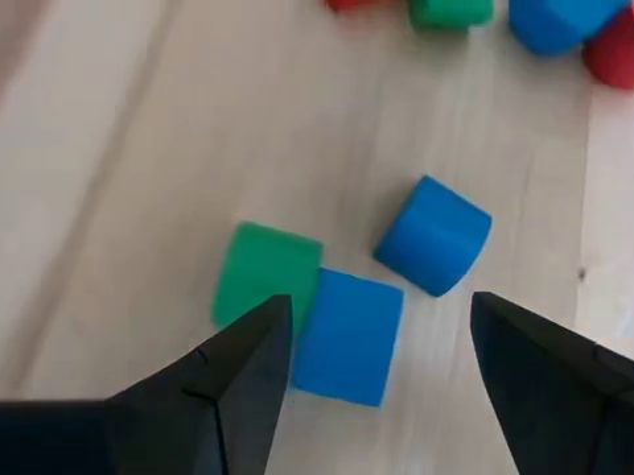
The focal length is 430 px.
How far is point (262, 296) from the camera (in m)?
0.132
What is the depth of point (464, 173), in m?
0.177
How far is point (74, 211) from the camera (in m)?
0.151
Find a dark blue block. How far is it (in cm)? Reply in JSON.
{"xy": [346, 342], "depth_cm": 13.2}
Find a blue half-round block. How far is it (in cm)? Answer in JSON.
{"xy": [432, 243], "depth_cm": 14.6}
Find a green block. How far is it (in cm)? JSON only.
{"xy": [274, 257], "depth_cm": 13.6}
